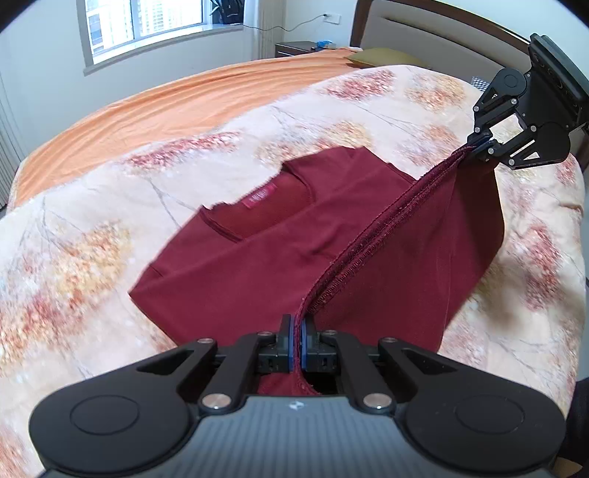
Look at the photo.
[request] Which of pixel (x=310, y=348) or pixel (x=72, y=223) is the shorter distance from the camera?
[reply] pixel (x=310, y=348)
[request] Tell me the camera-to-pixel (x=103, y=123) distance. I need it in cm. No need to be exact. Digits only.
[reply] 81
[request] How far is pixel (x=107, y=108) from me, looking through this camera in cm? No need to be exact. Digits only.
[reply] 88
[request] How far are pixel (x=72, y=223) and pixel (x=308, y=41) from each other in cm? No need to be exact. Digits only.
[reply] 241
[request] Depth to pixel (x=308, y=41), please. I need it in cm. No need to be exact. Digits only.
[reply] 195
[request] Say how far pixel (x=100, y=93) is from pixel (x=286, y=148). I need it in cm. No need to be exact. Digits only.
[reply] 211
